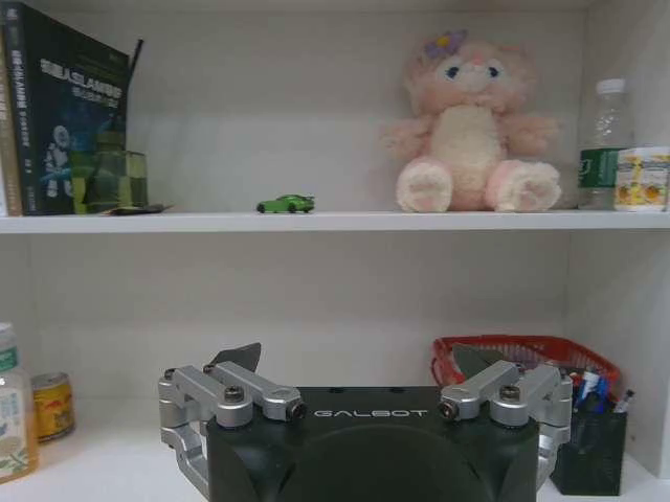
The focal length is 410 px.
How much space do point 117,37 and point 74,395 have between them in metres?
0.638

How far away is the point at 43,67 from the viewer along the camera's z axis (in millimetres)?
527

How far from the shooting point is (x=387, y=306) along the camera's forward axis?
0.740 metres

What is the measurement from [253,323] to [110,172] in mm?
337

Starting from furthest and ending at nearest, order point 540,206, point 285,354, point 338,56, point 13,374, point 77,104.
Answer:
point 285,354
point 338,56
point 77,104
point 13,374
point 540,206

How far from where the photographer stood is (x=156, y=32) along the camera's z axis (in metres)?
0.669

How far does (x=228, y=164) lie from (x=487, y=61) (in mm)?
433

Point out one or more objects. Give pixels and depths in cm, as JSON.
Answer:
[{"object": "dark books", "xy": [63, 116], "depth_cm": 56.1}, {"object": "small green toy car", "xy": [285, 204], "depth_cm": 53.8}, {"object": "pink plush toy", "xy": [469, 131], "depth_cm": 57.2}]

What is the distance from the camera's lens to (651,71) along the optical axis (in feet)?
1.764

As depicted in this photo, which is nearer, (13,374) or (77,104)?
(13,374)

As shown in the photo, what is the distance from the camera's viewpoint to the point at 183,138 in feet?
2.285

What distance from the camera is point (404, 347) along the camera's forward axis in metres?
0.751

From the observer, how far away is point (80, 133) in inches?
23.29

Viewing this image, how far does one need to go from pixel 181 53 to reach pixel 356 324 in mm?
548

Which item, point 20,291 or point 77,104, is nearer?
point 77,104

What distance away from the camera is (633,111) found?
56.7 centimetres

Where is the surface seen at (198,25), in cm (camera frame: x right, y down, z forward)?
(-22.6, -37.8, 66.8)

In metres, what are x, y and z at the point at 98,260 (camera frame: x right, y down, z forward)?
(-0.421, 0.008, 0.724)
